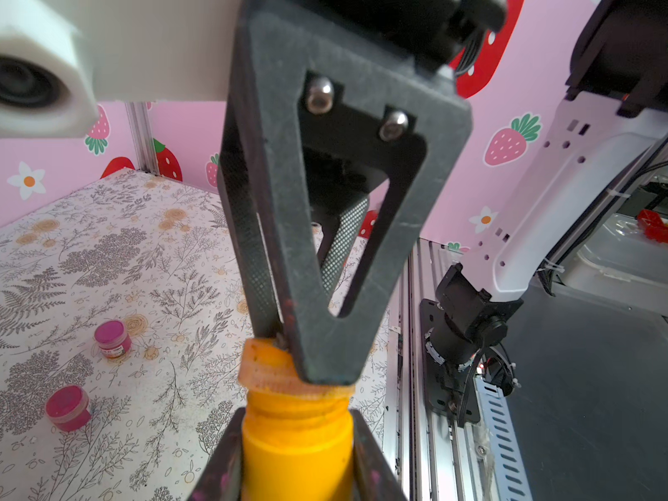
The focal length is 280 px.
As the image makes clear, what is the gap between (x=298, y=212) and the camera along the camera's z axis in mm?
65

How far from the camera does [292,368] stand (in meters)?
0.071

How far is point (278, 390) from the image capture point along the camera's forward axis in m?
0.068

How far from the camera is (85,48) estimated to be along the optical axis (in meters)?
0.060

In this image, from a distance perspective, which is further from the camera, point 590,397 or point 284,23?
point 590,397

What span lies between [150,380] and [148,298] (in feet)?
0.433

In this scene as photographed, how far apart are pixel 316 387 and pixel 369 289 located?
0.027 meters

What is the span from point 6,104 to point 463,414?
0.456 m

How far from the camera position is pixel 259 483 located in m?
0.064

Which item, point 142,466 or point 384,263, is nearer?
point 384,263

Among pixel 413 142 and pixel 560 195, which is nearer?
pixel 413 142

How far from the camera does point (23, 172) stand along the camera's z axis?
46.4cm

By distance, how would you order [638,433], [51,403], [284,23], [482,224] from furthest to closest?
[482,224] → [638,433] → [51,403] → [284,23]

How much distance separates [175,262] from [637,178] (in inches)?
32.08

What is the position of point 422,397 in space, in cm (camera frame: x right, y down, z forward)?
(12.0, 19.0, 39.3)

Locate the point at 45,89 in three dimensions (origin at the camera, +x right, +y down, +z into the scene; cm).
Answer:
(-6.7, -3.5, 6.0)

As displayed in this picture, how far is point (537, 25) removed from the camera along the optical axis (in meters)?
0.460

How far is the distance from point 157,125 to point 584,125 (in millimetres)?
786

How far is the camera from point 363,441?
0.073 meters

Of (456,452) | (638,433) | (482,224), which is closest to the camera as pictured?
(456,452)

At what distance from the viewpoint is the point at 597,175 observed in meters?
0.266

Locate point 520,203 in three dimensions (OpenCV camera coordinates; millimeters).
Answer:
(191, -45, 310)
